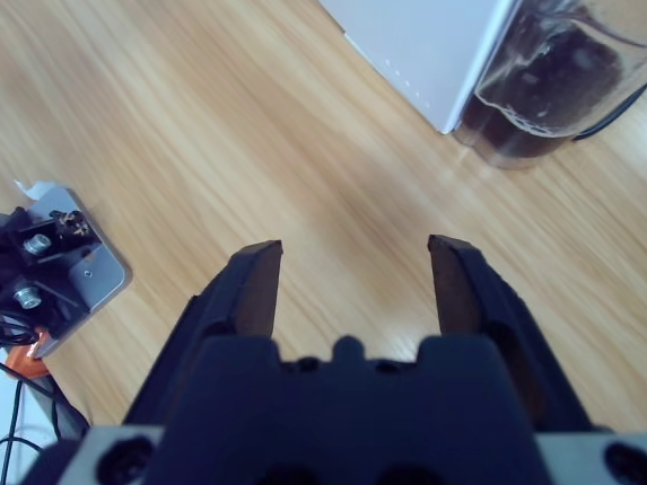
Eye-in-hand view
camera to the spot at (53, 86) distance pls
Give it in centimetres. Roughly is fine.

33 centimetres

How much distance separates the camera from the spot at (583, 324), in centimetres? Roughly is fine.

24 centimetres

How far is the spot at (34, 77) from where the picture was taken, in centimetres? Roughly is fine.

34 centimetres

